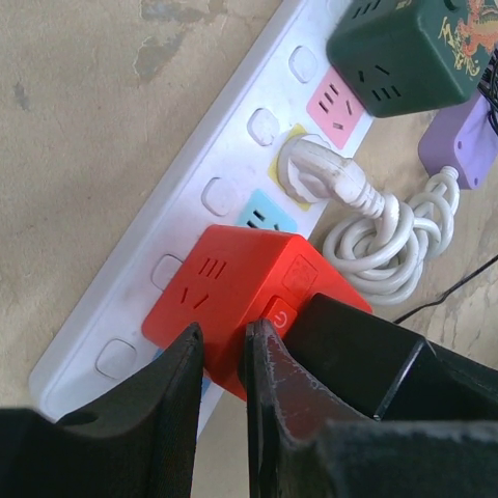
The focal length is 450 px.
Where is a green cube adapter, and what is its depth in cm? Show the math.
Location: (410, 47)
Edge pixels: (329, 58), (489, 58)
Size in the image = 489 − 329 = 160 px
True size ≈ 7.6 cm
Depth = focal length × true size ÷ size in the image = 450 × 7.6 ÷ 160 = 21.4 cm
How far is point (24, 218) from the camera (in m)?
0.185
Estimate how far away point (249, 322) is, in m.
0.150
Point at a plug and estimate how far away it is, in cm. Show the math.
Location: (254, 272)
Edge pixels: (213, 380), (307, 242)
Size in the image = √((307 − 213)² + (380 − 242)²) = 167 px
True size ≈ 5.7 cm
Depth = focal length × true size ÷ size in the image = 450 × 5.7 ÷ 167 = 15.4 cm
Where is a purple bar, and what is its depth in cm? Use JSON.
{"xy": [459, 144], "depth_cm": 31.5}
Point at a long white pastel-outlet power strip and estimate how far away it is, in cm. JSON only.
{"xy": [284, 98], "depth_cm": 22.1}
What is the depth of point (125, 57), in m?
0.203
